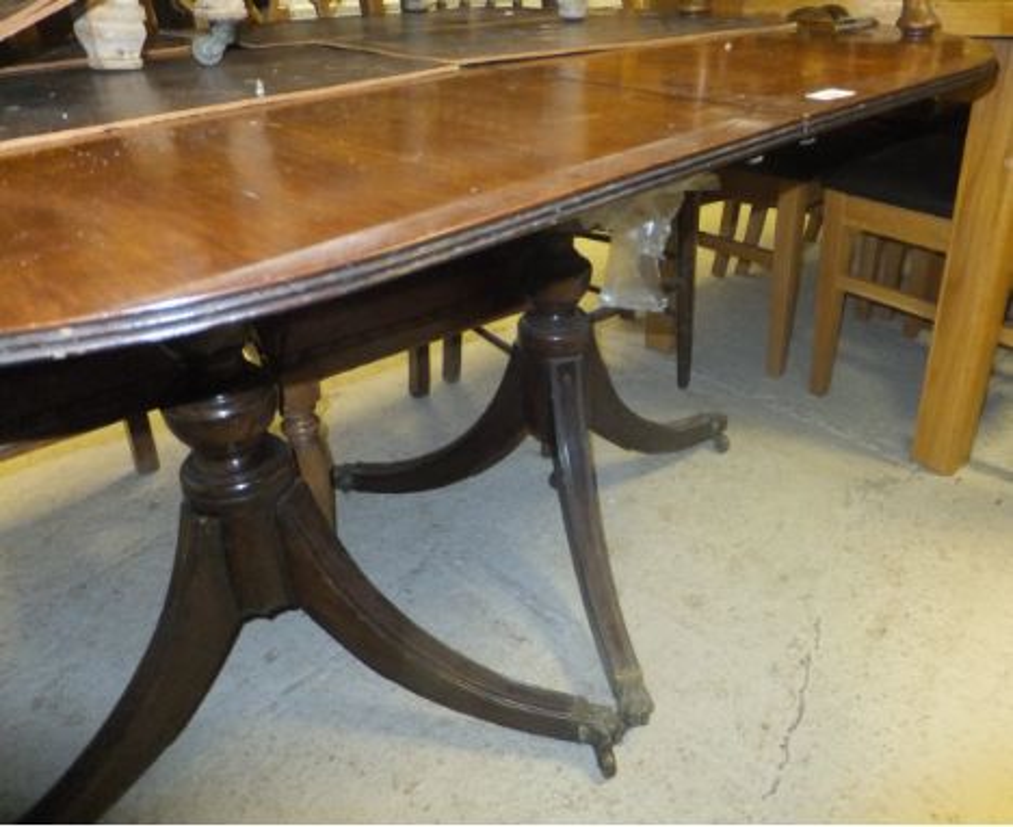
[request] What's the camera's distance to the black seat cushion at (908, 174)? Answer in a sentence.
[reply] The black seat cushion at (908, 174) is at a depth of 295.3cm.
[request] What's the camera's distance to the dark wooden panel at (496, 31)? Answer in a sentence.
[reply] The dark wooden panel at (496, 31) is at a depth of 276.3cm.
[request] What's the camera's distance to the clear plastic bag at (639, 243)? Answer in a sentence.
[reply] The clear plastic bag at (639, 243) is at a depth of 298.6cm.
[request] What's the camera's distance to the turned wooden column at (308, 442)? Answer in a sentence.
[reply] The turned wooden column at (308, 442) is at a depth of 260.9cm.
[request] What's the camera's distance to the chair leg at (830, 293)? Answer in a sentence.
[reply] The chair leg at (830, 293) is at a depth of 317.9cm.
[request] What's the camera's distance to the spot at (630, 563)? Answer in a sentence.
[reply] The spot at (630, 563) is at a depth of 274.2cm.
